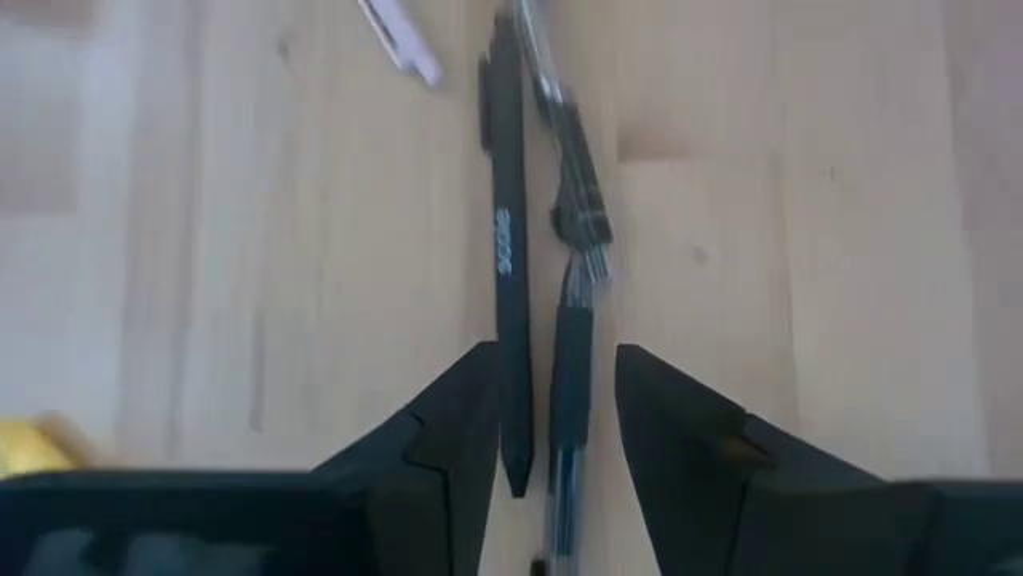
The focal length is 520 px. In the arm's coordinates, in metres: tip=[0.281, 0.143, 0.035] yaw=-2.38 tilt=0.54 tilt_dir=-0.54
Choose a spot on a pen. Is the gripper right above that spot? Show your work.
Pen: at (502, 141)
Going straight down, the gripper lands at: (565, 372)
Gap right in the image ≈ -0.018 m
Gap up in the image ≈ 0.068 m
Image right, in the arm's axes = (cos(yaw), sin(yaw)) = (cos(-2.38), sin(-2.38)) = (-0.724, -0.690)
Image up, in the arm's axes = (-sin(yaw), cos(yaw)) = (0.690, -0.724)
Move = gap right × image right + gap up × image up = -0.018 × (-0.724, -0.690) + 0.068 × (0.690, -0.724) = (0.060, -0.037) m
New position = tip + move = (0.281, 0.143) + (0.060, -0.037) = (0.341, 0.106) m
Length of the move = √(0.060² + (-0.037)²) = 0.070 m
Lined up (within 0.02 m)? 0.070 ≥ 0.02, so no
